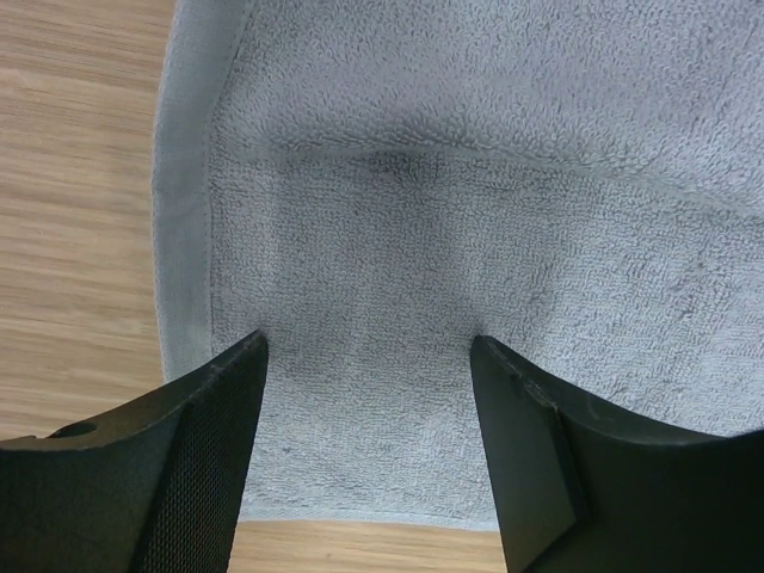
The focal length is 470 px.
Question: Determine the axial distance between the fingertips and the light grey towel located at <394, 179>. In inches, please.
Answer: 1.0 inches

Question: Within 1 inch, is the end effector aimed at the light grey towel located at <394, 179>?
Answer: nope

